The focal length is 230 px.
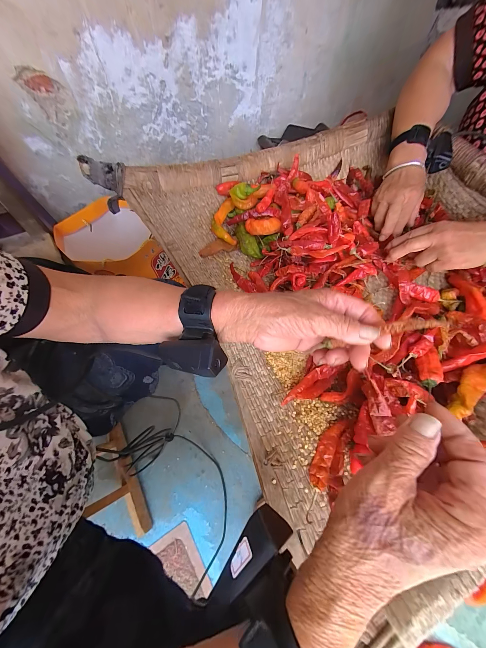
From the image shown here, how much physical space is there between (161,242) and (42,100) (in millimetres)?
475

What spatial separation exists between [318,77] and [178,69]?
0.383 metres

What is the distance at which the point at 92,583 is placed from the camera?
0.822 feet

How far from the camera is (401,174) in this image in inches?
15.63

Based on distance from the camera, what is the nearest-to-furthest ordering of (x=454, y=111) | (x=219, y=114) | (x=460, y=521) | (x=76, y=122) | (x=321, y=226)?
(x=460, y=521) < (x=321, y=226) < (x=454, y=111) < (x=76, y=122) < (x=219, y=114)

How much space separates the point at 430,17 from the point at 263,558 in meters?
1.204

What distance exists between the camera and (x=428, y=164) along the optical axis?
42.3 centimetres

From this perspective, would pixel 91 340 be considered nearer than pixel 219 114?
Yes

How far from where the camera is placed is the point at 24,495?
22.5 centimetres

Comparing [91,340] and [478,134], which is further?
[478,134]

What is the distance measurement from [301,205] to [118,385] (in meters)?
0.422

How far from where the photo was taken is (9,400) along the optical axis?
0.235 meters

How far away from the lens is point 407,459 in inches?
5.61

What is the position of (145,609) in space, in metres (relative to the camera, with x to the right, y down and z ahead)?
(-0.096, 0.278, 0.226)

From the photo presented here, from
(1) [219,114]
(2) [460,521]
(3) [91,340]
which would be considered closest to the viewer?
(2) [460,521]

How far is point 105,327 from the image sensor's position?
26.5 cm

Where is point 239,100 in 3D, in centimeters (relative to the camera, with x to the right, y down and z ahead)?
(-0.9, -64.1, 66.5)

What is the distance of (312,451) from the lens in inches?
11.11

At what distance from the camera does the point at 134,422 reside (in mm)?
680

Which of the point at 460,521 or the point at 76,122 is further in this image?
the point at 76,122

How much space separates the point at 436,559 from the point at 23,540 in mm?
323

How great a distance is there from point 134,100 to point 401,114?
62.3 centimetres

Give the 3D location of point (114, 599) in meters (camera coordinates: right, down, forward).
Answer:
(-0.131, 0.280, 0.235)
